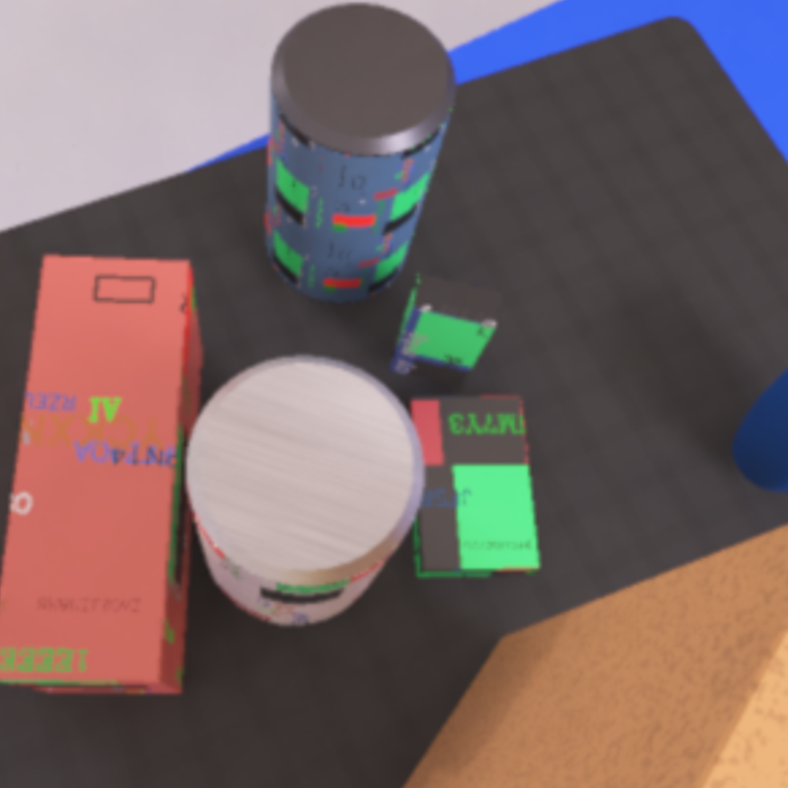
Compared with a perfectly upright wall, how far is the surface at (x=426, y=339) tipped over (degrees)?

around 0 degrees

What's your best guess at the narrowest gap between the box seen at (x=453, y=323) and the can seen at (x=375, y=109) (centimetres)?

around 2.2 centimeters

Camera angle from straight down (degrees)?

around 22 degrees

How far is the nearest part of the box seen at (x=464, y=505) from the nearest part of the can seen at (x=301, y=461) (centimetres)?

around 1.4 centimeters

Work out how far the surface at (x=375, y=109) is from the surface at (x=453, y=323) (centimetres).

around 8.8 centimeters

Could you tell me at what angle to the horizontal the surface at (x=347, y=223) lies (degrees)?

around 90 degrees

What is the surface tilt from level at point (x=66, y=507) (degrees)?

around 0 degrees

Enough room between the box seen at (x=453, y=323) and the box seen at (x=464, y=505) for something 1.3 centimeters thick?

no

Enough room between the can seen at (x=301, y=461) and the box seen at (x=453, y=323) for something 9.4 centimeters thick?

no

